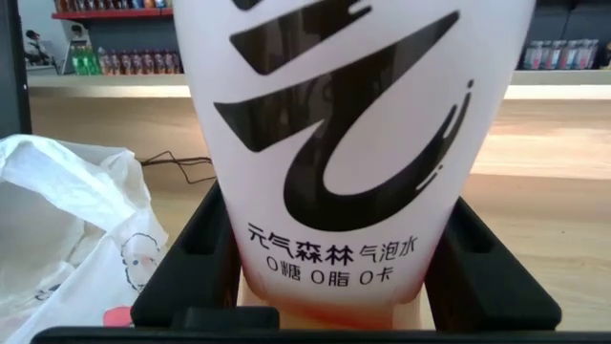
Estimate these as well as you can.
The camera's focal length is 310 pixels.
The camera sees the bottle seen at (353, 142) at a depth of 2.1 inches.
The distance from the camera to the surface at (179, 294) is 2.7 inches.
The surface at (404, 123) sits 2.1 inches from the camera.
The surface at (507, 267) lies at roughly 2.9 inches from the camera.
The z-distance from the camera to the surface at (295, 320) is 3.4 inches.
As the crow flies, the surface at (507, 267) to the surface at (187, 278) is 3.0 inches.
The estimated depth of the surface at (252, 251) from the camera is 3.1 inches.
